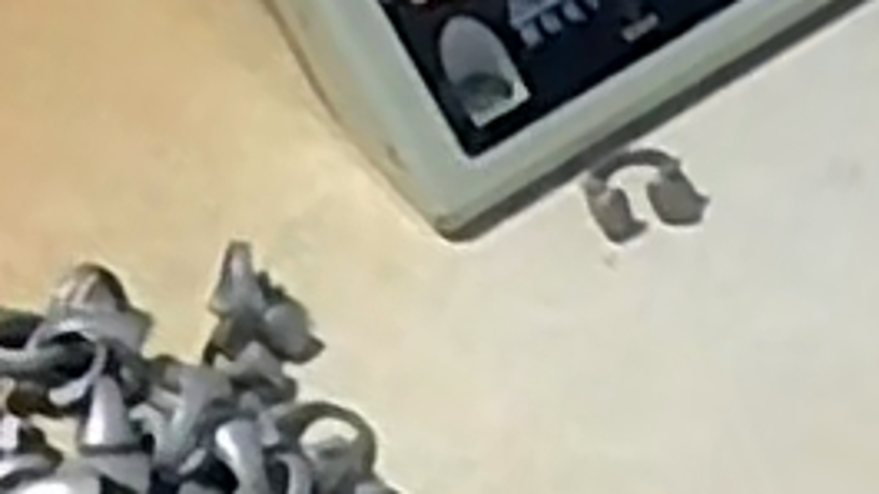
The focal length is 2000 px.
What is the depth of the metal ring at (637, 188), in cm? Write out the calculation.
Edge pixels: (591, 219), (704, 192)
Real span ≈ 2.8 cm
Apparent span = √((704 − 591)² + (219 − 192)²) = 116 px
Distance = focal length × real span ÷ apparent span = 2000 × 2.8 ÷ 116 = 48.3 cm
